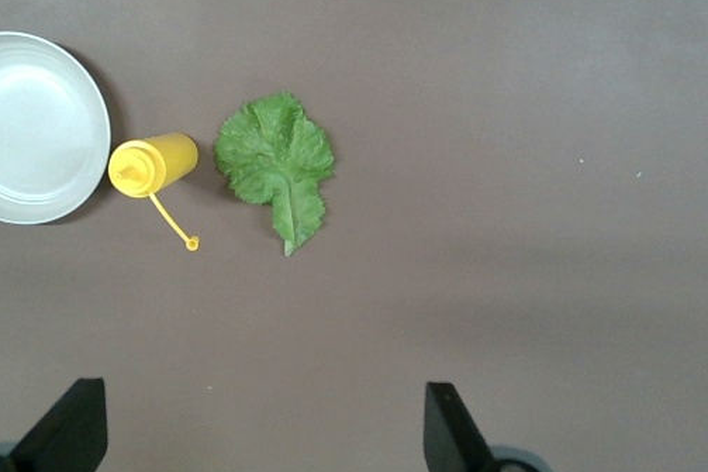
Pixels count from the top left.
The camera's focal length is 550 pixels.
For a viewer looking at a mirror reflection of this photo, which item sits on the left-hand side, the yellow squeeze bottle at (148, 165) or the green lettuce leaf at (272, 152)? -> The green lettuce leaf
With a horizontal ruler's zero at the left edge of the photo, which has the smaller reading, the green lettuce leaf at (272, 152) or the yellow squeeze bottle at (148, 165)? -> The yellow squeeze bottle
